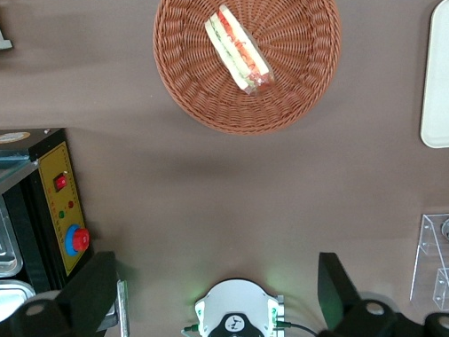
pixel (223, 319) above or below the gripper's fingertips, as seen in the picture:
Below
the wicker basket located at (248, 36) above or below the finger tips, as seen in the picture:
Above
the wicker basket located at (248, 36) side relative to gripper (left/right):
Right
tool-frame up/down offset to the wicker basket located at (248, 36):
0.157 metres up
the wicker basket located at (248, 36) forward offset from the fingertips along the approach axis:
0.380 metres
